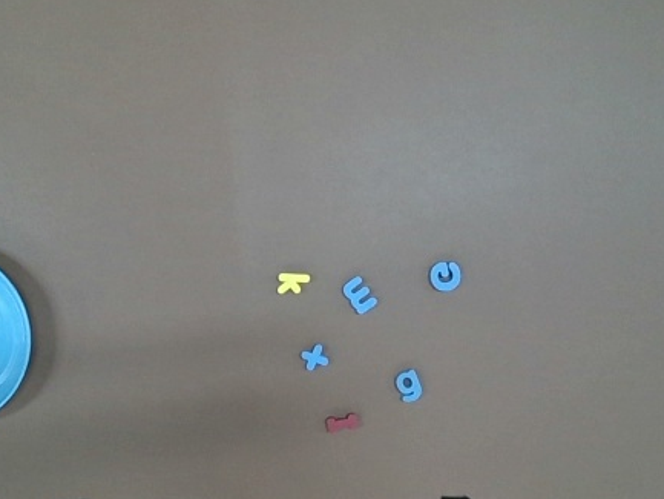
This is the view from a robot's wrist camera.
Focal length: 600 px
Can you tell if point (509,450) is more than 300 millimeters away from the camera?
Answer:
Yes
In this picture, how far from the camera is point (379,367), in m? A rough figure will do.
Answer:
Roughly 0.64 meters.
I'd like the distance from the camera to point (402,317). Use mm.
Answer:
Point (402,317) sits about 639 millimeters away.
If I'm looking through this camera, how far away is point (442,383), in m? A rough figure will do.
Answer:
About 0.64 meters from the camera.
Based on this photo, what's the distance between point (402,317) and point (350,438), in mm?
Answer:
They're about 146 millimeters apart.
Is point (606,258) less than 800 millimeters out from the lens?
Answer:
Yes
